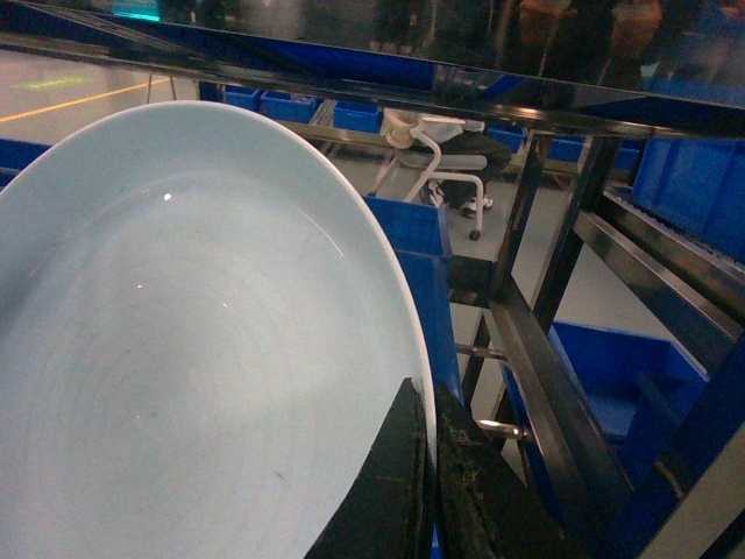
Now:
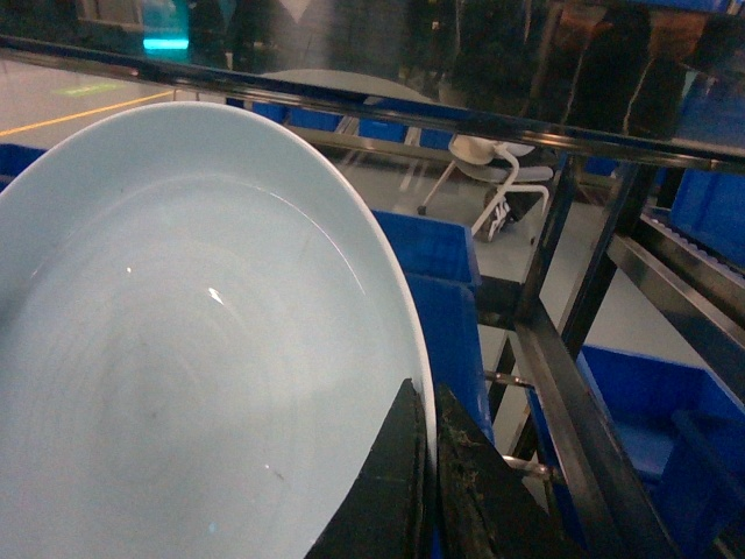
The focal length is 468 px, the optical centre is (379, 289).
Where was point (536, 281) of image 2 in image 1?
[507, 259]
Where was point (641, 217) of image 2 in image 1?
[604, 193]
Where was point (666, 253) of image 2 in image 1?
[629, 227]
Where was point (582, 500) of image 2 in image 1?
[552, 457]
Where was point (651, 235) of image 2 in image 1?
[614, 210]
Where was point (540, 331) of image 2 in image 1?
[513, 307]
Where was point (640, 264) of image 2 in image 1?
[605, 239]
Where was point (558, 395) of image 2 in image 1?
[530, 365]
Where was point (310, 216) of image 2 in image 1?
moved
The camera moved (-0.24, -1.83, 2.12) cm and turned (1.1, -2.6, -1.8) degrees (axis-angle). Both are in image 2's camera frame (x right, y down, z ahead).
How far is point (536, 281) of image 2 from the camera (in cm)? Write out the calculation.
Same point in image 1: (507, 259)
Lens distortion: small
Corrected for the turn = (507, 259) rotated by (-1.1, 2.6, 1.8) degrees = (531, 272)
Disparity in y = 272 - 281 = -9 px, too small to triangulate
Estimated depth ≈ 95.7 cm
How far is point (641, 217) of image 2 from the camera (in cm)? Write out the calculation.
Same point in image 1: (604, 193)
Lens distortion: small
Corrected for the turn = (604, 193) rotated by (-1.1, 2.6, 1.8) degrees = (633, 208)
Disparity in y = 208 - 217 = -9 px, too small to triangulate
Estimated depth ≈ 85.3 cm
